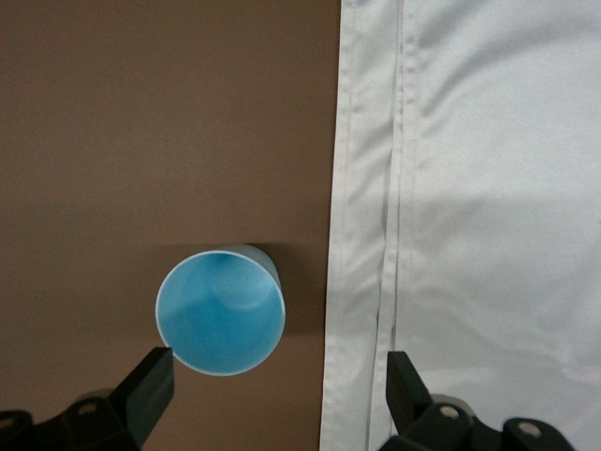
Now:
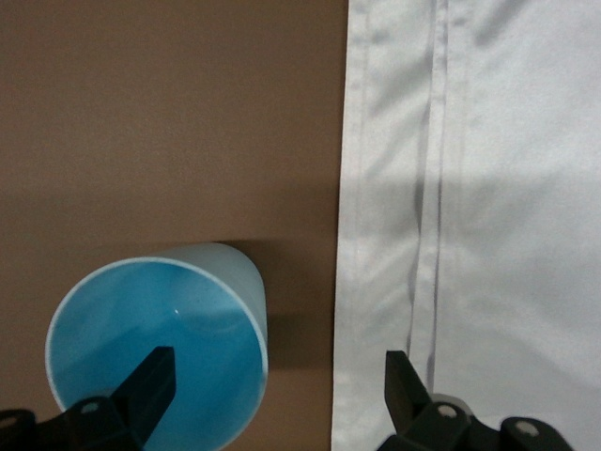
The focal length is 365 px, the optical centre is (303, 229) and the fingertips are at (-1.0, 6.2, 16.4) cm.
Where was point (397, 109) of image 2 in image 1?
[370, 156]
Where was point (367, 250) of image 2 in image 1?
[349, 251]
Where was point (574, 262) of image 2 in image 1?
[492, 261]
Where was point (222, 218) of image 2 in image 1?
[249, 227]
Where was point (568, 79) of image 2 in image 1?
[484, 138]
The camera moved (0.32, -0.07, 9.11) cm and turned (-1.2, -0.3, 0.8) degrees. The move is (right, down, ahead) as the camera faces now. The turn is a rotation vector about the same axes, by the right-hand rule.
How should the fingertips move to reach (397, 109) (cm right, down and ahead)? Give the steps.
Same point in image 1: (370, 156)
Lens distortion: small
Corrected for the turn = (370, 156) rotated by (1.2, 0.3, -0.8) degrees = (371, 147)
Parallax in y = 147 - 109 = 38 px
Pixels from centre = 147 - 229 = -82 px
Depth = (focal length · move down - pixels from centre · move ahead) / parallax = (365 · (-0.07) - (-82) · 9.11) / 38 = (-25.55 - (-747.02)) / 38 = 721.47 / 38 = 19.0 cm
Right of the camera = (x - centre x) · depth / focal length = (397 - 303) · 19.0 / 365 = 4.9 cm
Down from the camera = (y - centre y) · depth / focal length = (109 - 229) · 19.0 / 365 = -6.2 cm
From the fingertips = (right, down, depth) - fingertips = (4.9, -6.2, 19.0) - (-1.0, 6.2, 16.4) = (5.9, -12.4, 2.6) cm
Between the fingers? no
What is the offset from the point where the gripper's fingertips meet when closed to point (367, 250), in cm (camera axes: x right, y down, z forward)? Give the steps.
Same point in image 1: (349, 251)
Lens distortion: small
Corrected for the turn = (349, 251) rotated by (1.2, 0.3, -0.8) degrees = (351, 243)
Parallax in x = 351 - 367 = -16 px
Pixels from centre = 351 - 303 = 48 px
Depth = (focal length · move right - pixels from centre · move ahead) / parallax = (365 · 0.32 - 48 · 9.11) / (-16) = (116.8 - 437.28) / (-16) = -320.48 / (-16) = 20.0 cm
Right of the camera = (x - centre x) · depth / focal length = (367 - 303) · 20.0 / 365 = 3.5 cm
Down from the camera = (y - centre y) · depth / focal length = (250 - 229) · 20.0 / 365 = 1.2 cm
From the fingertips = (right, down, depth) - fingertips = (3.5, 1.2, 20.0) - (-1.0, 6.2, 16.4) = (4.5, -5.0, 3.6) cm
Between the fingers? no
